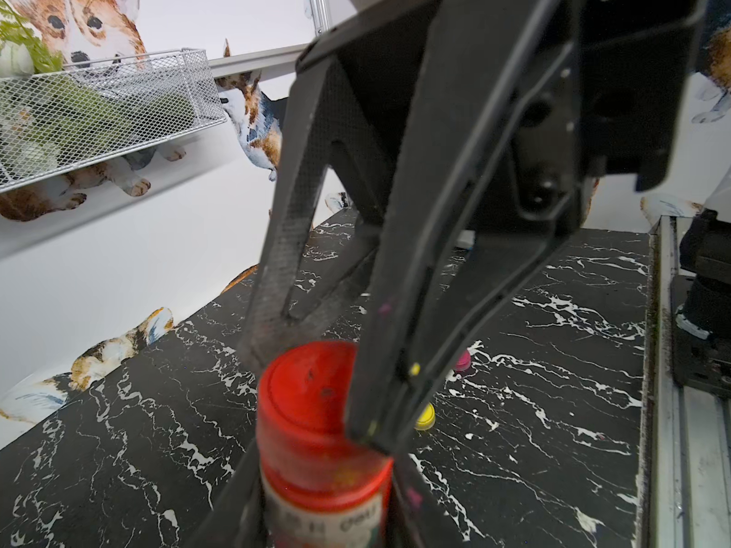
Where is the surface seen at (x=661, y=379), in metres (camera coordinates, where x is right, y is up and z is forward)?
(0.329, -0.111, 0.392)

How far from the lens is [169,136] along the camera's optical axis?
1.536ft

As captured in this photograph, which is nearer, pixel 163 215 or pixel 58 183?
pixel 58 183

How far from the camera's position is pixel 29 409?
46.3cm

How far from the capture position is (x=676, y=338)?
1.406 feet

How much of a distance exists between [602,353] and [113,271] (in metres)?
0.793

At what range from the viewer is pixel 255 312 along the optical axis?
0.077m

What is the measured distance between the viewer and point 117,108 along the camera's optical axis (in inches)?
15.97

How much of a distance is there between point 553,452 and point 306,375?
1.206 feet

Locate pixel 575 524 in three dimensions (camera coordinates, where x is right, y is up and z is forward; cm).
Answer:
(17.8, -20.2, 29.3)

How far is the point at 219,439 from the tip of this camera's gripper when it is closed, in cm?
37.9

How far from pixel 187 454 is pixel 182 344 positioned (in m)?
0.232

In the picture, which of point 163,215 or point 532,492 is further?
point 163,215

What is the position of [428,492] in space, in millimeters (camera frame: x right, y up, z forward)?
(14, -46, 72)

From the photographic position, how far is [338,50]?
0.079 m

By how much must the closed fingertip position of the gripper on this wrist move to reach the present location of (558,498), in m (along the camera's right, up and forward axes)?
(0.185, -0.143, 0.212)

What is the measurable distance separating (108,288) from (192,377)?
0.251 m

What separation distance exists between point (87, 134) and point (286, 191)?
0.506 metres

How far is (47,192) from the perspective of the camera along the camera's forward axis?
0.443 m

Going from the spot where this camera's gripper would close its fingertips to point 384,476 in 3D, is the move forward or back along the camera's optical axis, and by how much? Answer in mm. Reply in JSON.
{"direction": "back", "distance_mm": 29}

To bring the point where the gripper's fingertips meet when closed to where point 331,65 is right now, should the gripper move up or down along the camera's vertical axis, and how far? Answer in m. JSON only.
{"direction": "up", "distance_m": 0.100}

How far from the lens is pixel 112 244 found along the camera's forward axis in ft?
1.726

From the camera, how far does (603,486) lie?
1.028 ft

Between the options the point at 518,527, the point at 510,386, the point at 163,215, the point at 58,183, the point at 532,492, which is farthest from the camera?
the point at 163,215

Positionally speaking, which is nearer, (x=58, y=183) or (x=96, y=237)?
(x=58, y=183)

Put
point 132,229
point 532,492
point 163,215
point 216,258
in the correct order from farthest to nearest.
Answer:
1. point 216,258
2. point 163,215
3. point 132,229
4. point 532,492

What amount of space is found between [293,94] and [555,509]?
0.377 meters
